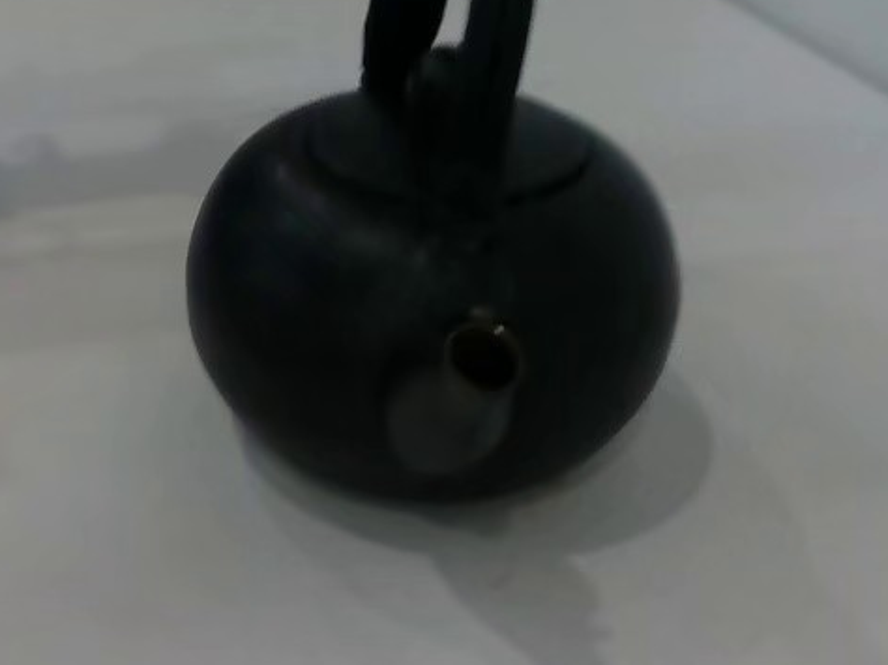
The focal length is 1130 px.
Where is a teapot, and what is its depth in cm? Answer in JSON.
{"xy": [433, 310], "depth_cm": 24.5}
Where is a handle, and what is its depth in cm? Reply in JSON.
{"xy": [495, 57], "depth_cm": 23.4}
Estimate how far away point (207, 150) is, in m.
0.467
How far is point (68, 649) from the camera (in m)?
0.254
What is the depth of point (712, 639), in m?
0.262
